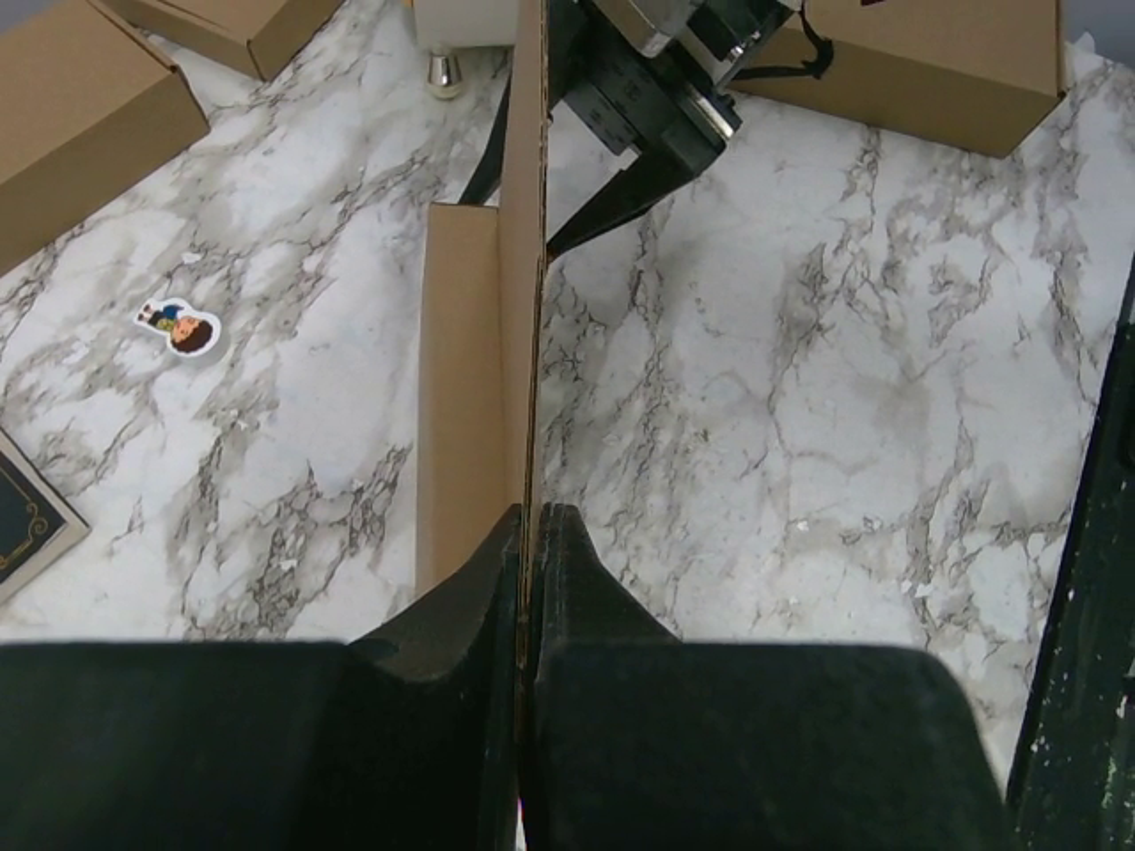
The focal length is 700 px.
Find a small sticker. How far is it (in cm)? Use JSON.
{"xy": [190, 332], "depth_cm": 39.5}
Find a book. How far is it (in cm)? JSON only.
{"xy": [41, 527], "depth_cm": 34.9}
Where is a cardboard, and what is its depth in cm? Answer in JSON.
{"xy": [254, 36], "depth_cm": 44.9}
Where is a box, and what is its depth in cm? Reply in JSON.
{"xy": [96, 107], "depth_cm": 39.8}
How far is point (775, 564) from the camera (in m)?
0.40
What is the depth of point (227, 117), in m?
0.46
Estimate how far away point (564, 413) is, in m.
0.42
